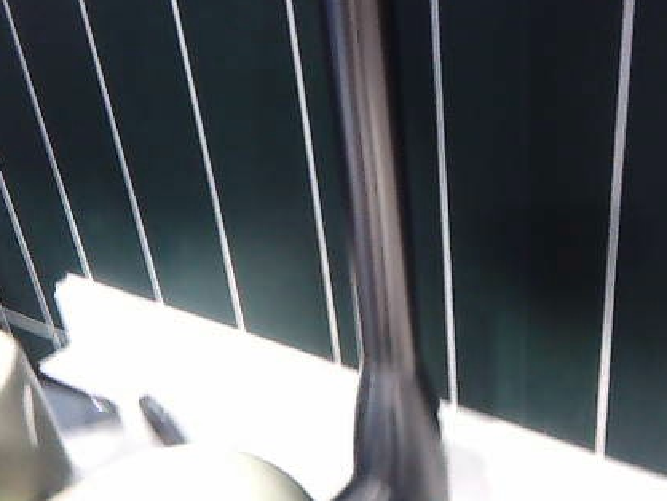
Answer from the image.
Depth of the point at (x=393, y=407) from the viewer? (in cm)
approximately 29.3 centimeters
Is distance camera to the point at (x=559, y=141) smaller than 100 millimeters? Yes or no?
no
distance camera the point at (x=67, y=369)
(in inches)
approximately 22.3 inches
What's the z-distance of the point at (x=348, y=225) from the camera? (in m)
approximately 0.267 meters
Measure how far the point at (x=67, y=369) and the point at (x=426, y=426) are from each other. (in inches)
approximately 14.1 inches
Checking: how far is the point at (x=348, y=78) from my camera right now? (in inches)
approximately 9.5 inches
